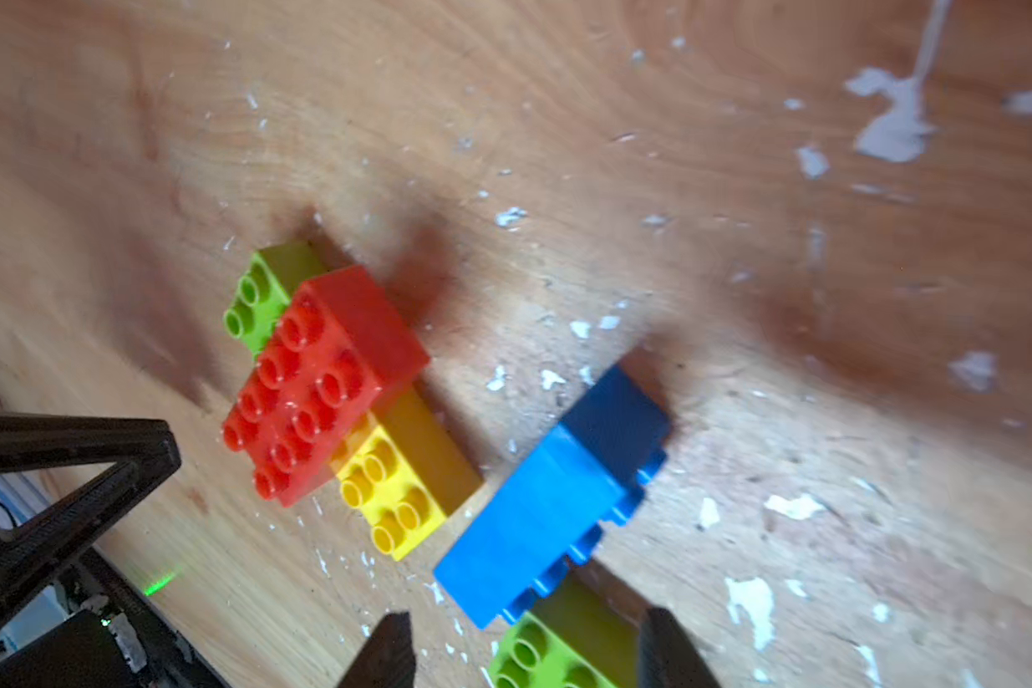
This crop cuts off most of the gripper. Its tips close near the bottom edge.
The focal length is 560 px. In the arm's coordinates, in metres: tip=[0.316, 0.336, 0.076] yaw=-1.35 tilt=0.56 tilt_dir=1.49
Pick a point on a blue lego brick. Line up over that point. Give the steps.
Blue lego brick: pixel (587, 471)
Going straight down, the gripper lands at: (608, 534)
Error right in the picture ~ -0.004 m
Error up in the picture ~ 0.015 m
Picture right, in the arm's axes = (cos(yaw), sin(yaw)) = (cos(-1.35), sin(-1.35)) = (0.219, -0.976)
Picture up, in the arm's axes = (-sin(yaw), cos(yaw)) = (0.976, 0.219)
Move = error right * picture right + error up * picture up = -0.004 * (0.219, -0.976) + 0.015 * (0.976, 0.219) = (0.014, 0.007) m
Target = tip + move = (0.316, 0.336) + (0.014, 0.007) = (0.330, 0.343) m
Length of the move = sqrt(0.014**2 + 0.007**2) = 0.016 m
Lined up already (within 0.02 m)? 0.016 < 0.02, so yes
